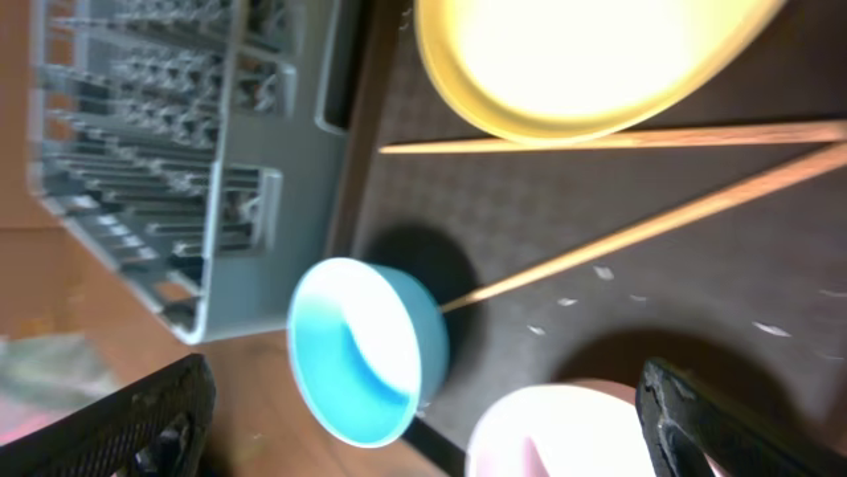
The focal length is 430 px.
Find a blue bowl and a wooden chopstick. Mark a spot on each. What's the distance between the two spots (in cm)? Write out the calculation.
Blue bowl: pixel (368, 351), depth ≈ 32.4 cm
Wooden chopstick: pixel (818, 131), depth ≈ 16.6 cm
Gap across the image ≈ 23.2 cm
Depth gap = 32.4 - 16.6 = 15.8 cm
Distance = √(gap across the image² + depth gap²) = √(23.2² + 15.8²) = 28.1 cm
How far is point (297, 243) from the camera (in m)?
0.32
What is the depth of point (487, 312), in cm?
26.2
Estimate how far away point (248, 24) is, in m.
0.26
